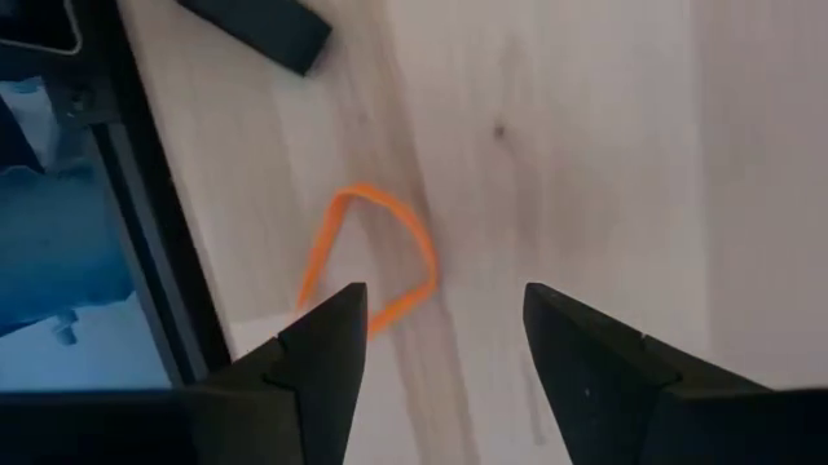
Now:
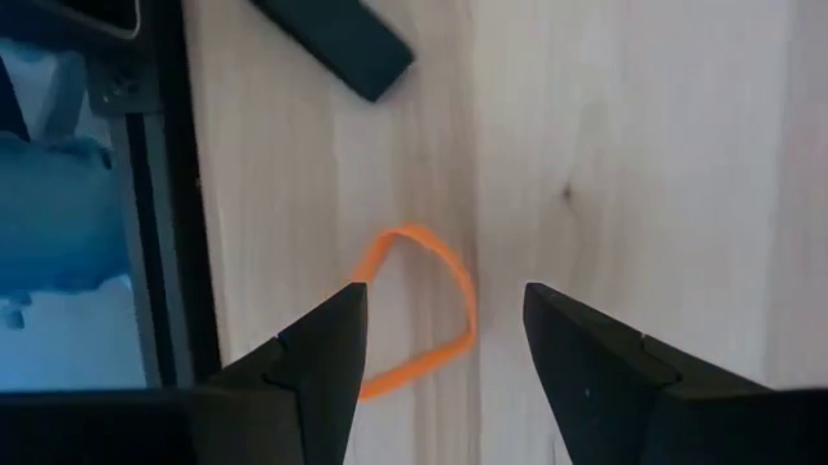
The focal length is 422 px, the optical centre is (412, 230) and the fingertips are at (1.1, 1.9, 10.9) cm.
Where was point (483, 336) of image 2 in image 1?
[445, 280]
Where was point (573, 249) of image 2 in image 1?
[515, 188]
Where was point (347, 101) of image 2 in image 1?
[283, 78]
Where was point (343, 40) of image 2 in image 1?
[262, 22]
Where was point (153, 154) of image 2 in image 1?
[124, 160]
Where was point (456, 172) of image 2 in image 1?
[392, 128]
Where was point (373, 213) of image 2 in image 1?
[324, 178]
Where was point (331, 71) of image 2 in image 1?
[261, 53]
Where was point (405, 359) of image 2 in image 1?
[380, 307]
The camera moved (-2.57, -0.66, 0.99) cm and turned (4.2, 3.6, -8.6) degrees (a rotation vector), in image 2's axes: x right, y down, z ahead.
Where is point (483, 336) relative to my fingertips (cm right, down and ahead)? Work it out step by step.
In image 1: (445, 280)
Lens distortion: small
Without the rotation = (445, 280) rotated by (-4.2, -3.6, 8.6) degrees = (408, 314)
Disparity in x = 408 - 483 = -75 px
Pixels from centre = 408 - 412 = -4 px
Depth = (focal length * move right - pixels from centre * move ahead) / disparity = (422 * (-2.57) - (-4) * 0.99) / (-75) = (-1084.54 - (-3.96)) / (-75) = -1080.58 / (-75) = 14.4 cm
Right of the camera = (x - centre x) * depth / focal length = (483 - 412) * 14.4 / 422 = 2.4 cm
Down from the camera = (y - centre y) * depth / focal length = (336 - 230) * 14.4 / 422 = 3.6 cm
From the fingertips = (right, down, depth) - fingertips = (2.4, 3.6, 14.4) - (1.1, 1.9, 10.9) = (1.3, 1.7, 3.5) cm
Between the fingers? no
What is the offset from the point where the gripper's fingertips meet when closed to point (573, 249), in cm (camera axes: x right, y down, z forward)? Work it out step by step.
In image 1: (515, 188)
Lens distortion: small
Without the rotation = (515, 188) rotated by (-4.2, -3.6, 8.6) degrees = (490, 233)
Disparity in x = 490 - 573 = -83 px
Pixels from centre = 490 - 412 = 78 px
Depth = (focal length * move right - pixels from centre * move ahead) / disparity = (422 * (-2.57) - 78 * 0.99) / (-83) = (-1084.54 - 77.22) / (-83) = -1161.76 / (-83) = 14.0 cm
Right of the camera = (x - centre x) * depth / focal length = (573 - 412) * 14.0 / 422 = 5.3 cm
Down from the camera = (y - centre y) * depth / focal length = (249 - 230) * 14.0 / 422 = 0.6 cm
From the fingertips = (right, down, depth) - fingertips = (5.3, 0.6, 14.0) - (1.1, 1.9, 10.9) = (4.2, -1.3, 3.1) cm
Between the fingers? no
